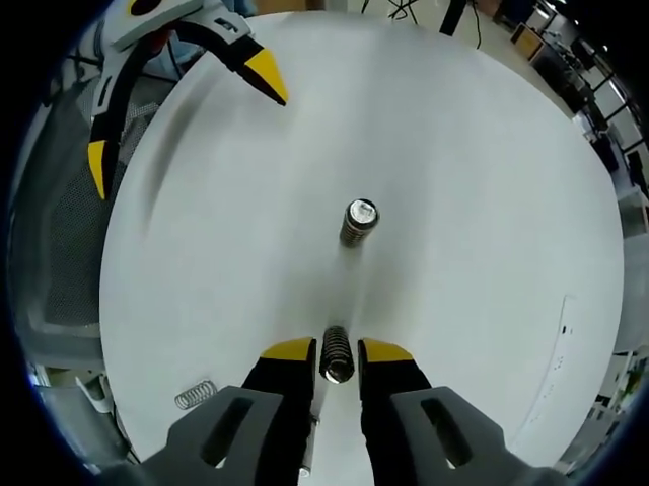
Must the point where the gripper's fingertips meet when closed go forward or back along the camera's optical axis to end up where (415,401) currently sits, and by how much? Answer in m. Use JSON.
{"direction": "back", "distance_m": 0.075}

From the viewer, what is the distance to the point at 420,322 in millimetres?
138

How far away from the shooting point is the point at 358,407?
0.128 metres

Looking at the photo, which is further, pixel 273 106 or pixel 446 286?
pixel 273 106

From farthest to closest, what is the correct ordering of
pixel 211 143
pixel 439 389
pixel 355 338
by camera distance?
pixel 211 143 → pixel 355 338 → pixel 439 389

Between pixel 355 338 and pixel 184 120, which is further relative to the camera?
pixel 184 120

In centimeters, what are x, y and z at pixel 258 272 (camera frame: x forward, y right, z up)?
(14.1, -5.2, -1.8)

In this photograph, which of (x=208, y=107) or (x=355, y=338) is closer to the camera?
(x=355, y=338)

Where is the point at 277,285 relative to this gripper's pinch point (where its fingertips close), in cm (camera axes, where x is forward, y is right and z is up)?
(1.5, -4.2, 3.6)

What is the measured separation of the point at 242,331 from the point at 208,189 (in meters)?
0.115

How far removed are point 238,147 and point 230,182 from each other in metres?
0.034

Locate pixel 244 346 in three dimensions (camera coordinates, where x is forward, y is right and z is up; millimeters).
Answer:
(134, -64, -72)

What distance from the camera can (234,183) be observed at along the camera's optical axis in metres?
0.151

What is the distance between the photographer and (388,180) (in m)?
0.152

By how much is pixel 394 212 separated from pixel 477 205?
0.079 m

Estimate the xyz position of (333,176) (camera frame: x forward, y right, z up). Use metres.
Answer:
(0.152, 0.000, 0.052)

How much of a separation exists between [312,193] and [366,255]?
2.27 inches

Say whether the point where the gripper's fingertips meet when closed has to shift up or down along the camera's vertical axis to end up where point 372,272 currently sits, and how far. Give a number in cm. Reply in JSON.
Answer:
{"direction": "up", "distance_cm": 4.5}

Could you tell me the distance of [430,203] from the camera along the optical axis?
0.150m

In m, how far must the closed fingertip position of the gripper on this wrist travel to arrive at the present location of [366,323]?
0.024

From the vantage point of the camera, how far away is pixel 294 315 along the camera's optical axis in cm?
13.8

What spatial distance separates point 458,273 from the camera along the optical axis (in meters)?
0.142

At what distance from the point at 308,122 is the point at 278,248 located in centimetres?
11.0

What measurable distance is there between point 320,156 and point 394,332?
5.52 inches

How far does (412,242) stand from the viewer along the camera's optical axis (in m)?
0.145

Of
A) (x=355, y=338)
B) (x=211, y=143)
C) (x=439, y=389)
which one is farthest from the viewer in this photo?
(x=211, y=143)

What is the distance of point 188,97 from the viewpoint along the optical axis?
0.554 feet
